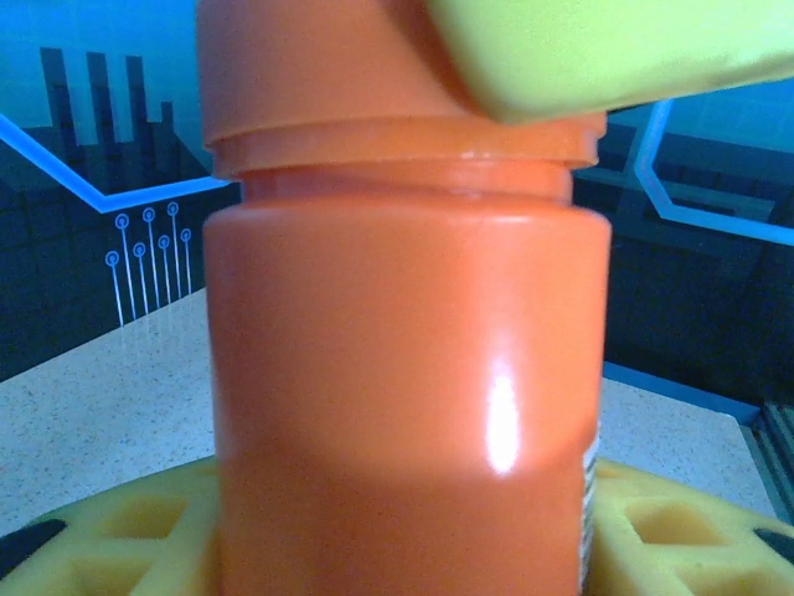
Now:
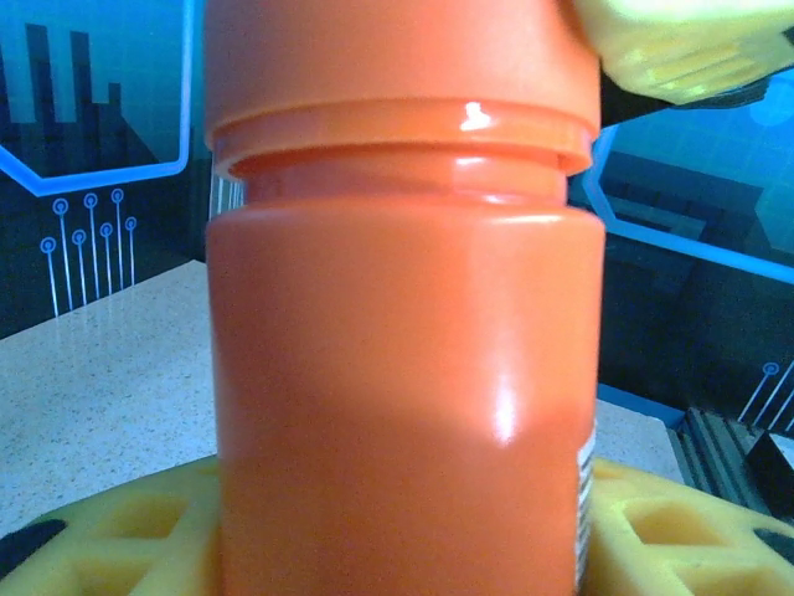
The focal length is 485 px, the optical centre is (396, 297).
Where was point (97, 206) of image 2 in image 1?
[155, 220]
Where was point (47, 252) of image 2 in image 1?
[112, 265]
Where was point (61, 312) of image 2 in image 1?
[126, 321]
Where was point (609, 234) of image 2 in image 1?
[666, 221]
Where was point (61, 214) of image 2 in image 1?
[122, 228]
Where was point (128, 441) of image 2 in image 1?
[189, 442]
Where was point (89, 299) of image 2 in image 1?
[151, 309]
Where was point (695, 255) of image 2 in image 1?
[764, 238]
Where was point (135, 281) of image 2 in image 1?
[192, 290]
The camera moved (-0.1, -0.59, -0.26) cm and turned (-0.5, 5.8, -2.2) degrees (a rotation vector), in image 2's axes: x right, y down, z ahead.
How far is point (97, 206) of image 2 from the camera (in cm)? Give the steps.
Match in image 1: (155, 220)
Lens distortion: small
Without the rotation = (155, 220) rotated by (0.5, -5.8, 2.2) degrees = (93, 200)
Parallax in y = 200 - 206 = -6 px, too small to triangulate
Depth by eye ≈ 54.8 cm
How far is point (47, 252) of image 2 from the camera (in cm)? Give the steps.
Match in image 1: (112, 265)
Lens distortion: small
Without the rotation = (112, 265) rotated by (0.5, -5.8, 2.2) degrees = (43, 246)
Parallax in y = 246 - 252 = -6 px, too small to triangulate
Depth by eye ≈ 50.7 cm
